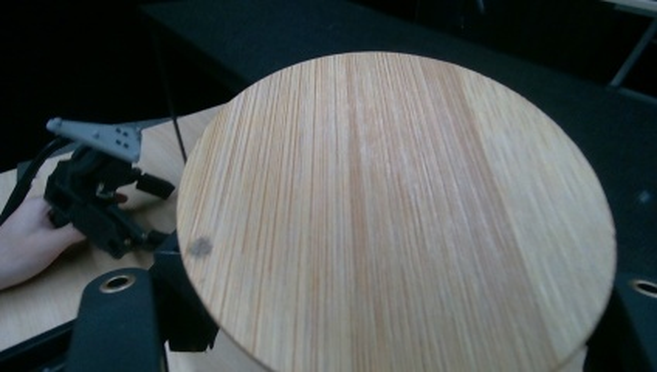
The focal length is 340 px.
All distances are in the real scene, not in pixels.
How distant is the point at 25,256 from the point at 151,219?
0.113 m

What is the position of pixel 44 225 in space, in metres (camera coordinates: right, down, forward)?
(-0.275, 0.039, 0.324)

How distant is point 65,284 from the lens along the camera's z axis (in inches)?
13.57

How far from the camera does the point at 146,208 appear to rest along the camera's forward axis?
40.1 cm

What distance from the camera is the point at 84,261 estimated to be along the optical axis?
36.2 cm

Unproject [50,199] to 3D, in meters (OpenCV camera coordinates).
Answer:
(-0.266, 0.013, 0.320)

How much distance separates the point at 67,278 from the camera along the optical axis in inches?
13.73

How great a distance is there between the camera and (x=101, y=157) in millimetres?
316

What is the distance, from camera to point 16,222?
31.5 cm

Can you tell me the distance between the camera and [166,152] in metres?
0.473

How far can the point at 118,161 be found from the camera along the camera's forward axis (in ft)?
1.072

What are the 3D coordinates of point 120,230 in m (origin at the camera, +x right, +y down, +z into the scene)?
(-0.194, 0.042, 0.313)

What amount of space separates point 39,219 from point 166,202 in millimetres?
119

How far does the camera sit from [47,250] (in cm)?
32.1
